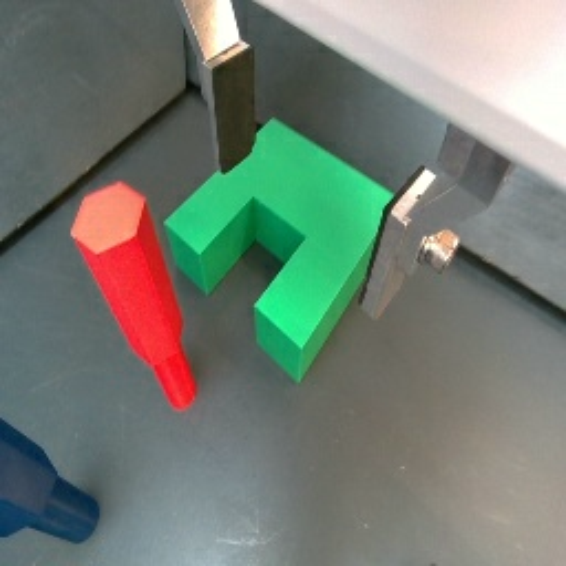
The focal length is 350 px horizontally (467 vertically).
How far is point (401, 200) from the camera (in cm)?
10.7
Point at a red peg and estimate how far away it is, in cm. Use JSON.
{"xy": [113, 231], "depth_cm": 10.3}
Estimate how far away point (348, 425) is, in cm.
17.8
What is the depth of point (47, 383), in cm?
18.7
